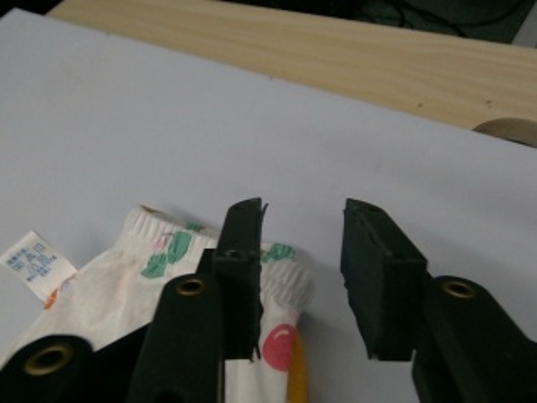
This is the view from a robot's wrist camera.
### For a two-finger grasp, how wide is the white care label? Reply in plain English.
Probably around 2.8 cm.

### Where along the depth axis is the white care label, counting from the camera? Reply in plain English.
That's 17.2 cm.

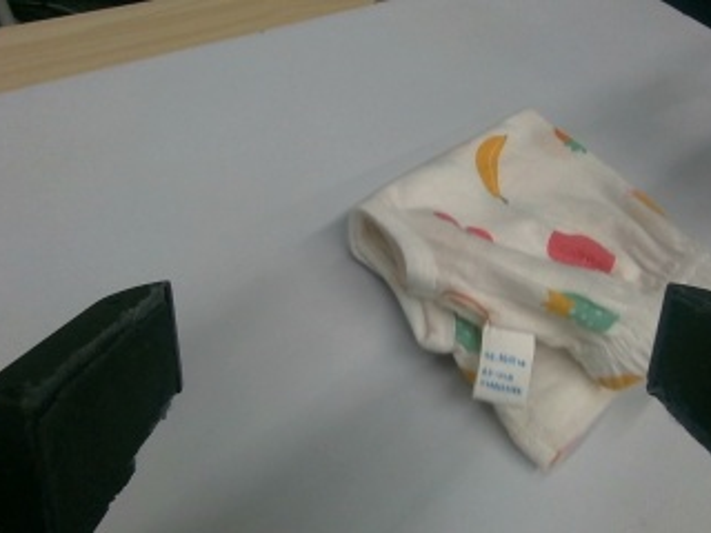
### For a two-finger grasp, how wide is the small white label? Reply in plain English.
Probably around 2.0 cm.

### Where along the depth axis is the cloth at (454, 236), counting from the camera? Reply in plain English.
That's 19.9 cm.

